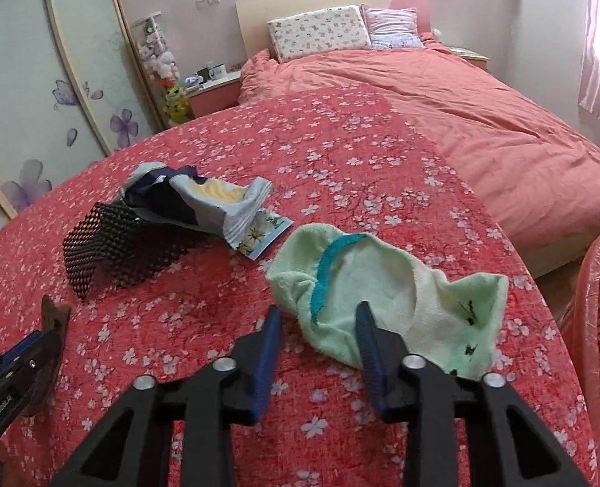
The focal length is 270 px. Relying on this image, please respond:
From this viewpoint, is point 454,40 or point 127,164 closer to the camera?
point 127,164

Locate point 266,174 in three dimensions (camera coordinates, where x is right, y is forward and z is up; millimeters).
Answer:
(-27, 216, 55)

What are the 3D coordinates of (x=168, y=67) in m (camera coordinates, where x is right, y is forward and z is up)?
(-0.987, 1.518, 1.276)

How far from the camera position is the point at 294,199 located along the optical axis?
189 mm

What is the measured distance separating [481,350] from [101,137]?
1.79 metres

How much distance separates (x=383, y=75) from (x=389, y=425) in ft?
4.50

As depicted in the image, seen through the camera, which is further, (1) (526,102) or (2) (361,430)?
(1) (526,102)

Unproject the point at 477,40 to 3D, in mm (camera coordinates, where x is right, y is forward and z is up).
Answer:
(1602, 1608, 1926)

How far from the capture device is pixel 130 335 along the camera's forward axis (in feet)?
0.46

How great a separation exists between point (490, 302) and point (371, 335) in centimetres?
5.5

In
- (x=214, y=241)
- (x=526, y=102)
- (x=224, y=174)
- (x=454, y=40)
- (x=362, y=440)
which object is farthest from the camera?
(x=454, y=40)

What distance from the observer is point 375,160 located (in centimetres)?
20.4

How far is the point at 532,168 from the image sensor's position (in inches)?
19.95

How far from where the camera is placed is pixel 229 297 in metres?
0.14

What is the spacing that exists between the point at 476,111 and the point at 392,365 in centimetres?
104.8

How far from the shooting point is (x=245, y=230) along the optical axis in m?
0.14

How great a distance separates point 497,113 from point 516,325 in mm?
1035

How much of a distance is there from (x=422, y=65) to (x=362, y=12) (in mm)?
771

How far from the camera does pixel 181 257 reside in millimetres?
172

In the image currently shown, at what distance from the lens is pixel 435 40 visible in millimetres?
1553

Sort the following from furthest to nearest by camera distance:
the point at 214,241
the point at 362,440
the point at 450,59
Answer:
the point at 450,59 → the point at 214,241 → the point at 362,440

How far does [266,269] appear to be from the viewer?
0.503ft

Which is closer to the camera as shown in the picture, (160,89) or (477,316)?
(477,316)
